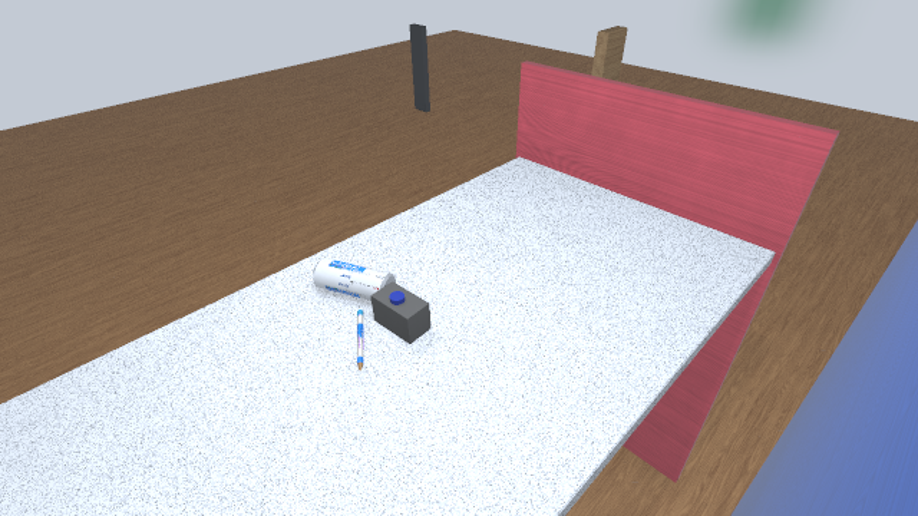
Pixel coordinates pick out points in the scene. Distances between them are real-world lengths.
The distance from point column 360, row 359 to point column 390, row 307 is 3.4 inches.
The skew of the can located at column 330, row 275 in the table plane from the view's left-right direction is 21 deg.
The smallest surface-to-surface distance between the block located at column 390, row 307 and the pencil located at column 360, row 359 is 0.7 inches.
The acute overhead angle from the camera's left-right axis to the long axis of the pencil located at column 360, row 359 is 81 deg.
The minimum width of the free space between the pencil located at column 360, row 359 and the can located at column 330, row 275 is 0.8 inches.
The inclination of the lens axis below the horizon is 36 deg.
